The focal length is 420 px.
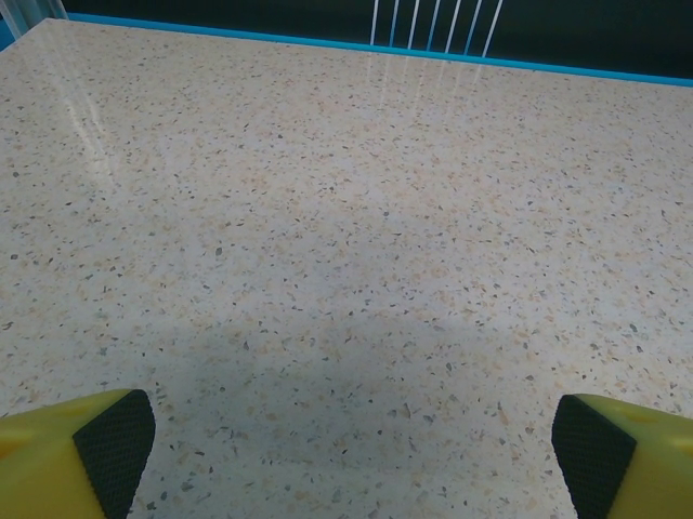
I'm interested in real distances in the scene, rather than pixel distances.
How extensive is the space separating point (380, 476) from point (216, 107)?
0.862 ft

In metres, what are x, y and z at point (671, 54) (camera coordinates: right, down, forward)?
(0.303, -0.191, 0.389)

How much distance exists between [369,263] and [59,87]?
0.272 m

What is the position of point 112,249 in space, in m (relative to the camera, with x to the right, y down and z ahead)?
(-0.120, -0.005, 0.215)

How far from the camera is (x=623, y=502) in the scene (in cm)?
7.0

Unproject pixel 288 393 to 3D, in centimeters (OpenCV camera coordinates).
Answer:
(-2.4, 5.6, 17.4)

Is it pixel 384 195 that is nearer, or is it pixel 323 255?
pixel 323 255

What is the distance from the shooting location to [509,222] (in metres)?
0.247

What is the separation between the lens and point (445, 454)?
0.534 ft

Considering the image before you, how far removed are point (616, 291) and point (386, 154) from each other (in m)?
0.157

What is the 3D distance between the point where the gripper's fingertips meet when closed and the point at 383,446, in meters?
0.081

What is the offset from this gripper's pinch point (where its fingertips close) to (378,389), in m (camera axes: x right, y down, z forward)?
(0.012, 0.021, 0.085)

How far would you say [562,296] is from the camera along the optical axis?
215 millimetres

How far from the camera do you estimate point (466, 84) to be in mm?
351

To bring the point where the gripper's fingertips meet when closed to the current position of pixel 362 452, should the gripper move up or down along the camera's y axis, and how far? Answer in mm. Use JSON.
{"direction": "down", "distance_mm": 40}

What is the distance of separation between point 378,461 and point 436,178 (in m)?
0.174

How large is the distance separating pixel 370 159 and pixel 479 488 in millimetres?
196

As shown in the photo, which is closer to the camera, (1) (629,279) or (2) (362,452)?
(2) (362,452)

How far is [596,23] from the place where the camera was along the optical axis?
0.375 meters

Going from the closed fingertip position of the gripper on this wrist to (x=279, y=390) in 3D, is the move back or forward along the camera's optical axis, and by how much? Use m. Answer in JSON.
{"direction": "forward", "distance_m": 0.082}

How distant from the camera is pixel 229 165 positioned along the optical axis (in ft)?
0.860

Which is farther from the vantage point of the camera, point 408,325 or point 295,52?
point 295,52

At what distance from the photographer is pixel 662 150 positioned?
0.308 metres

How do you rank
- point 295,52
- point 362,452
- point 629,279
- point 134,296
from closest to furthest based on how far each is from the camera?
1. point 362,452
2. point 134,296
3. point 629,279
4. point 295,52

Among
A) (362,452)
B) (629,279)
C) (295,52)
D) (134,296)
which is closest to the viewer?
(362,452)

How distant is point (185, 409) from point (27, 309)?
9.2 cm

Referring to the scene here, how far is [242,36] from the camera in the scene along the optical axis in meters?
0.394
